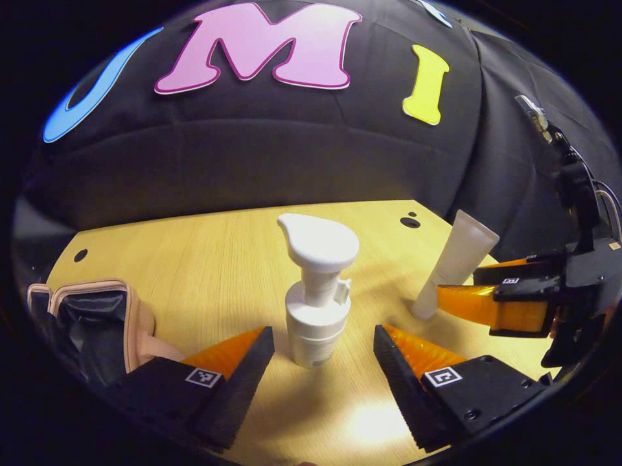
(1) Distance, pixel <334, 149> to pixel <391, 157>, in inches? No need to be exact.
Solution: about 6 inches
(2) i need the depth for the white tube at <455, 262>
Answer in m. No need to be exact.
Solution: about 0.18 meters
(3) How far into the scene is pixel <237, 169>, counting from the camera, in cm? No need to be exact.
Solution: about 40 centimeters
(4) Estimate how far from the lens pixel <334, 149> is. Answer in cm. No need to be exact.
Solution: about 43 centimeters
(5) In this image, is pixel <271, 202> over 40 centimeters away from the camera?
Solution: yes
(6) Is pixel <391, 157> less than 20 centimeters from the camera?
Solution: no
